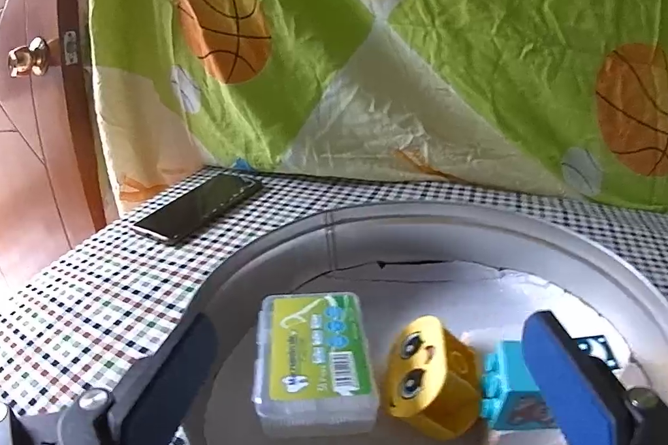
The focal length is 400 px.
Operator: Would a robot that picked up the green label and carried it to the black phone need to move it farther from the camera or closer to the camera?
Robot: Farther
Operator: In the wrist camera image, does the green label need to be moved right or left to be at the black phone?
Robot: Left
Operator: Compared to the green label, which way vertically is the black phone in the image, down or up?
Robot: Up
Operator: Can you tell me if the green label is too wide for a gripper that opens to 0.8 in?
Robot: Yes
